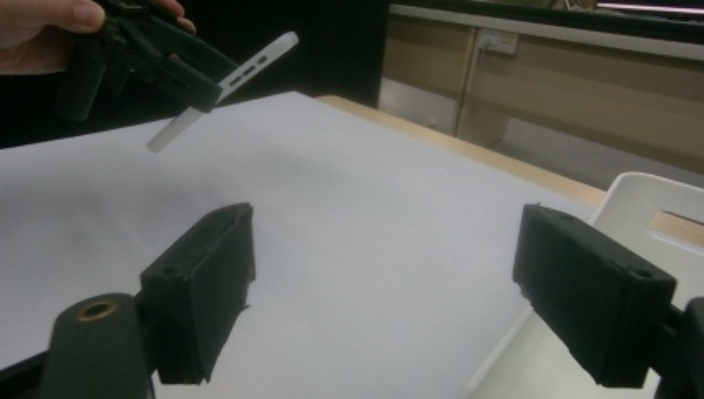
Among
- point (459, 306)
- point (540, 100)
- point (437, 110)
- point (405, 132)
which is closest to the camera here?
point (459, 306)

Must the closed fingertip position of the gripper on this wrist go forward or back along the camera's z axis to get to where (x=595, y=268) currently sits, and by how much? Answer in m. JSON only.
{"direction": "back", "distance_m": 0.040}

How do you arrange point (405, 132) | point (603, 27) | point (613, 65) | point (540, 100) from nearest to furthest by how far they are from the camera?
1. point (405, 132)
2. point (603, 27)
3. point (613, 65)
4. point (540, 100)

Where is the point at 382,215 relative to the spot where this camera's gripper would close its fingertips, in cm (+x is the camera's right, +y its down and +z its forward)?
(2.2, 0.9, 25.3)

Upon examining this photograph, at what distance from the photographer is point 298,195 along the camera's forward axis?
1.281 feet

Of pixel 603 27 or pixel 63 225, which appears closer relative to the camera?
pixel 63 225

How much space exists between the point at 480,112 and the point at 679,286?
167.1 centimetres

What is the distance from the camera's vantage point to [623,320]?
6.6 centimetres

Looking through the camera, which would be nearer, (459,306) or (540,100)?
(459,306)

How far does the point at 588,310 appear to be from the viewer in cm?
7.3

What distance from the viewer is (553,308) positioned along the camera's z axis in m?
0.083

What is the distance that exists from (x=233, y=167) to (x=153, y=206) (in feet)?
0.344

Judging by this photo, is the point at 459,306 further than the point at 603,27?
No

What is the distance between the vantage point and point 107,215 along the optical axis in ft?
1.124

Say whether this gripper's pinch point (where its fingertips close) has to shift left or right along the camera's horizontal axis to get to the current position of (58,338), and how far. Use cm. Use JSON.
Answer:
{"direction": "left", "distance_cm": 5.3}

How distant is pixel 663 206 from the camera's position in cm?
24.8

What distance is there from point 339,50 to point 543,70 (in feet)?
2.890

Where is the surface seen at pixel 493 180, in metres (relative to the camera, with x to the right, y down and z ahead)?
(0.173, -0.024, 0.440)

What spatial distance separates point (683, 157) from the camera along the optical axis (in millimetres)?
1338

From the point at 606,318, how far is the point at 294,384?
186mm

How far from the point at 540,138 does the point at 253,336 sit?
2489 millimetres

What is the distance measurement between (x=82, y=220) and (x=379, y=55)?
1.381 meters

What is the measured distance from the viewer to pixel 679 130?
1.308 meters

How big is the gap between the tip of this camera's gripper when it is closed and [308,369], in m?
0.150

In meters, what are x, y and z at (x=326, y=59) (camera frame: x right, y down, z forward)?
(-0.119, -0.651, 1.668)

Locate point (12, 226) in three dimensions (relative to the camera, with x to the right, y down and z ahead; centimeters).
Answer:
(-30.5, 2.4, 32.2)

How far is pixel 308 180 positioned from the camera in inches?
16.50
